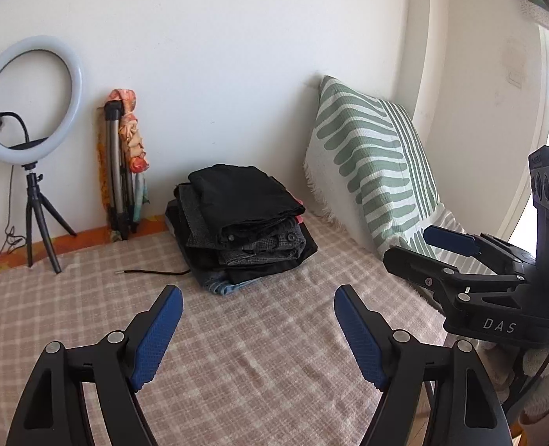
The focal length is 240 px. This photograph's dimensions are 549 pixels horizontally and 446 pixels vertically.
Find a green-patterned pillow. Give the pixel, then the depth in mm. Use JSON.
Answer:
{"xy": [372, 159], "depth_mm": 598}

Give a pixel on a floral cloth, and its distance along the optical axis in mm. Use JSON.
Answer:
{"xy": [138, 163], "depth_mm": 403}

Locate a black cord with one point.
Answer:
(153, 272)

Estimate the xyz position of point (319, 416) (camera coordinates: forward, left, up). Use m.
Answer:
(0.240, -0.065, -0.257)

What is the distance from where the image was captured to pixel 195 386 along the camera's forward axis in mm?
250

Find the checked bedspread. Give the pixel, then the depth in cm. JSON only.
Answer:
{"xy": [243, 355], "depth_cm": 30.8}

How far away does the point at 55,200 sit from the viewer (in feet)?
1.184

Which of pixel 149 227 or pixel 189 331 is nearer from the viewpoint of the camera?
pixel 189 331

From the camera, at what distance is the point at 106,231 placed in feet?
1.509

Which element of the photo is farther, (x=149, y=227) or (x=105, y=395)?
(x=149, y=227)

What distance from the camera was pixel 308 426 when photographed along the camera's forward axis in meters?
0.226

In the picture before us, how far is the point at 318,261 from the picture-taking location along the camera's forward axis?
525 mm

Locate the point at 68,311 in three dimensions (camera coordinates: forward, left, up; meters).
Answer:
(0.273, 0.346, -0.152)

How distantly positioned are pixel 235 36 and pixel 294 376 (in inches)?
26.59

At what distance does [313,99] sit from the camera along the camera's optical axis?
67.1 cm

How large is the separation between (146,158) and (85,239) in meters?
0.239

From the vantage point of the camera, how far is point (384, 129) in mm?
701

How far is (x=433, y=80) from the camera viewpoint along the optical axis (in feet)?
2.846

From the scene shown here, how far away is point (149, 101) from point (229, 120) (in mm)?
208

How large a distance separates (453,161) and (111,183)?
1.505 metres

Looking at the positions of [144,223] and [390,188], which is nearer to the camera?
[144,223]

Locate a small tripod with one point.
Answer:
(31, 191)
